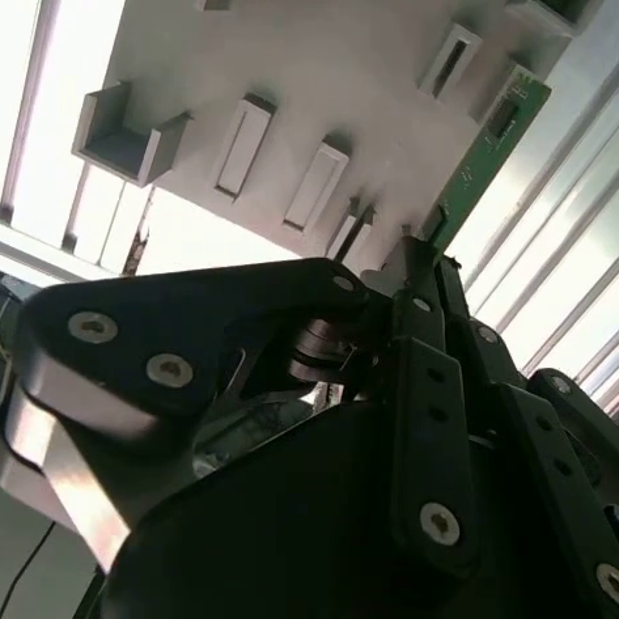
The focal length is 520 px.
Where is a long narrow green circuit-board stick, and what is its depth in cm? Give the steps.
Location: (524, 96)
Edges: (436, 247), (533, 76)
Size in pixels = √((533 - 436)² + (247 - 76)²) = 197 px
Actual size ≈ 6.0 cm
Depth = focal length × actual size / size in pixels = 520 × 6.0 / 197 = 15.8 cm
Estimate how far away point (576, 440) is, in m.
0.112
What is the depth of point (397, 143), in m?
0.292
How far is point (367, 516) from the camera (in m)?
0.070
